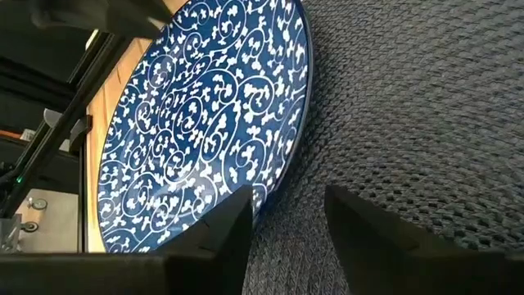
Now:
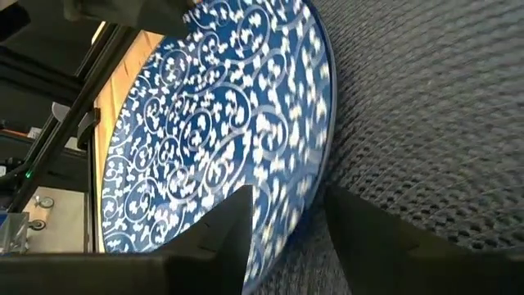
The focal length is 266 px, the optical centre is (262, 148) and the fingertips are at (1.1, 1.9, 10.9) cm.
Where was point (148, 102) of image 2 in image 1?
[138, 106]
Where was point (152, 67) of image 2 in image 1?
[140, 75]
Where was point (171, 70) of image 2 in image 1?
[158, 74]
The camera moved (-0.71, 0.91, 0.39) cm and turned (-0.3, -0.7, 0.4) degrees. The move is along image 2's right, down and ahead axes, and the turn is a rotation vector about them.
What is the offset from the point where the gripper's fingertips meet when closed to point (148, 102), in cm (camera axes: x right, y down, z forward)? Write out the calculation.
In image 1: (138, 106)
Lens distortion: small
With the camera's turn undone = (138, 106) rotated by (0.3, 0.7, -0.4) degrees = (142, 106)
Parallax in x = 142 - 148 = -6 px, too small to triangulate
Depth: about 22.7 cm
Right of the camera = (x - centre x) * depth / focal length = (148 - 262) * 22.7 / 266 = -9.7 cm
Down from the camera = (y - centre y) * depth / focal length = (102 - 148) * 22.7 / 266 = -3.9 cm
From the fingertips = (right, down, depth) - fingertips = (-9.7, -3.9, 22.7) - (1.1, 1.9, 10.9) = (-10.8, -5.8, 11.8) cm
Would closing now pinch that exact spot? no
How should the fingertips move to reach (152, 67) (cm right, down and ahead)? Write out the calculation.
In image 1: (140, 75)
Lens distortion: small
With the camera's turn undone = (140, 75) rotated by (0.3, 0.7, -0.4) degrees = (143, 75)
Parallax in x = 143 - 152 = -9 px, too small to triangulate
Depth: about 22.9 cm
Right of the camera = (x - centre x) * depth / focal length = (152 - 262) * 22.9 / 266 = -9.5 cm
Down from the camera = (y - centre y) * depth / focal length = (67 - 148) * 22.9 / 266 = -7.0 cm
From the fingertips = (right, down, depth) - fingertips = (-9.5, -7.0, 22.9) - (1.1, 1.9, 10.9) = (-10.6, -8.9, 12.0) cm
Would closing now pinch that exact spot? no
